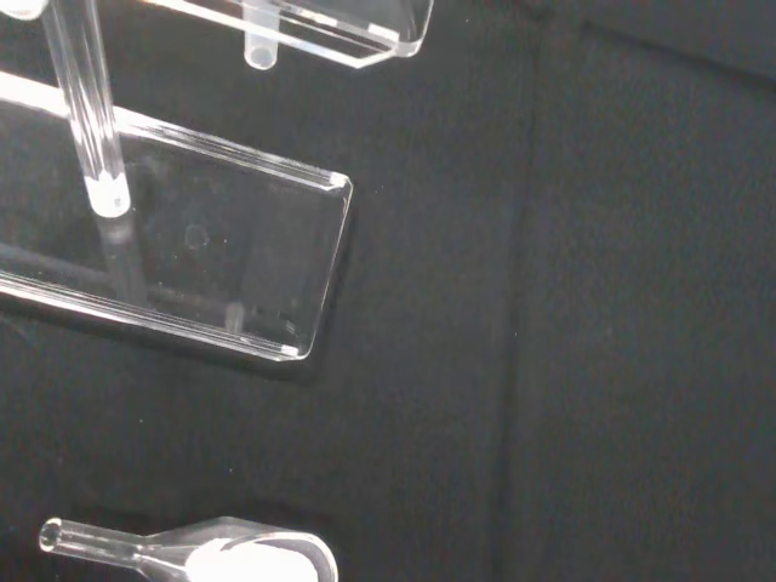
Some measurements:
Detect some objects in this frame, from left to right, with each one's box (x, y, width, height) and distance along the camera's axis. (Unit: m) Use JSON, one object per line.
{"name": "clear plastic tray", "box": [0, 73, 352, 288], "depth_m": 0.331}
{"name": "clear funnel", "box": [39, 518, 299, 64], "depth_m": 0.267}
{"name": "clear glass tube", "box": [42, 0, 89, 218], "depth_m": 0.219}

